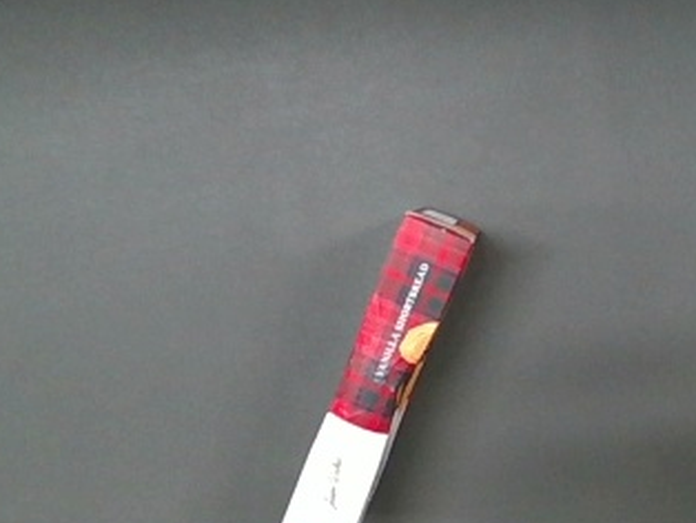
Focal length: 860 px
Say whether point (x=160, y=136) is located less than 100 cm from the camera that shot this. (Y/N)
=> Y
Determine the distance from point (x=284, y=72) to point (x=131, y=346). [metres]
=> 0.205 m
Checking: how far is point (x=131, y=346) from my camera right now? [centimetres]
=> 58.3 cm
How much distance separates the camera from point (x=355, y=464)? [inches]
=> 19.0 in
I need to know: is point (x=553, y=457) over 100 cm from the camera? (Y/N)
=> N
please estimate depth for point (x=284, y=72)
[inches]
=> 21.7 in
